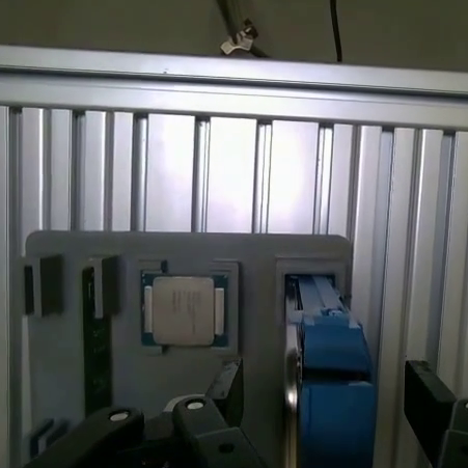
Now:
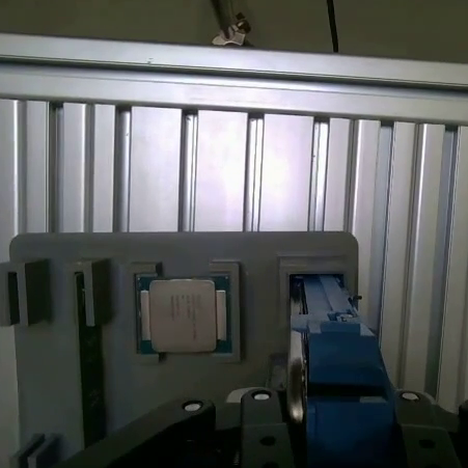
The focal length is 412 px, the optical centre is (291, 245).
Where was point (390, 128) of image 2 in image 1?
[391, 133]
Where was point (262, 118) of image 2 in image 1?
[270, 124]
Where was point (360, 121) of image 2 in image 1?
[363, 127]
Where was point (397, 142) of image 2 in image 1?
[398, 147]
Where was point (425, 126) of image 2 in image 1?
[424, 131]
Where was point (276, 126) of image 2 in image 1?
[283, 131]
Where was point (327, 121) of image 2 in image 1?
[331, 127]
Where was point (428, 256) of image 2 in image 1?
[426, 255]
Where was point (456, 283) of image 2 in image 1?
[453, 281]
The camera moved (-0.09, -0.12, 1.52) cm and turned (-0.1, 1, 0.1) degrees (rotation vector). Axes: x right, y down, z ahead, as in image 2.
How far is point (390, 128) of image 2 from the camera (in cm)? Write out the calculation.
Match in image 1: (391, 133)
Lens distortion: small
With the camera's turn undone = (391, 133) rotated by (0.1, -1, -0.1) degrees = (383, 133)
Shift in x = 383 - 390 = -7 px, too small to triangulate
Depth by eye ≈ 25.2 cm
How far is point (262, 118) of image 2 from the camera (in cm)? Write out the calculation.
Match in image 1: (270, 124)
Lens distortion: small
With the camera's turn undone = (270, 124) rotated by (0.1, -1, -0.1) degrees = (263, 123)
Shift in y = 123 - 118 = 5 px, too small to triangulate
Depth by eye ≈ 24.7 cm
